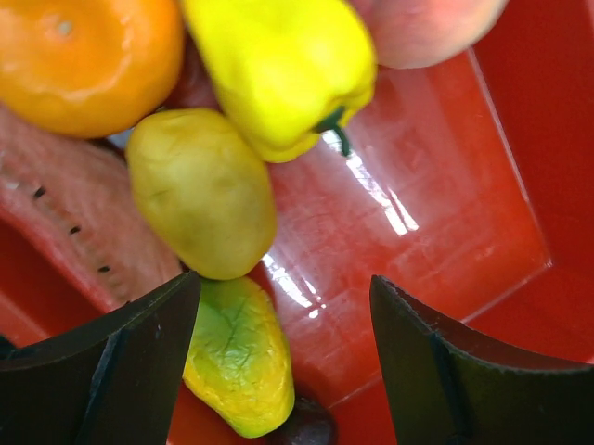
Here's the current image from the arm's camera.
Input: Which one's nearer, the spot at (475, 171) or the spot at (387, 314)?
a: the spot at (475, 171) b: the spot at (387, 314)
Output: b
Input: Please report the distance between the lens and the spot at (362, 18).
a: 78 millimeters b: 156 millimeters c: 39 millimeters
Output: b
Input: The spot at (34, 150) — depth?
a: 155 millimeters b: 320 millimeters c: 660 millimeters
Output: a
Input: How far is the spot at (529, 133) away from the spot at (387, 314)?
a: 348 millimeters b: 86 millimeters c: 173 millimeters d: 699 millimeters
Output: c
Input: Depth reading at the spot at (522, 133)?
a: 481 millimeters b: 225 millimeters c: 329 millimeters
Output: b
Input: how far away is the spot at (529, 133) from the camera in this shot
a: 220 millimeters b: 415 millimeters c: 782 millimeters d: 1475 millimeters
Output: a
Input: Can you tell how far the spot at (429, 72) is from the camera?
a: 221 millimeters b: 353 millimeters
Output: a
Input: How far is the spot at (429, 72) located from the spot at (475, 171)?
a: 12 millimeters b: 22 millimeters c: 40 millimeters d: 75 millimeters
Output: d
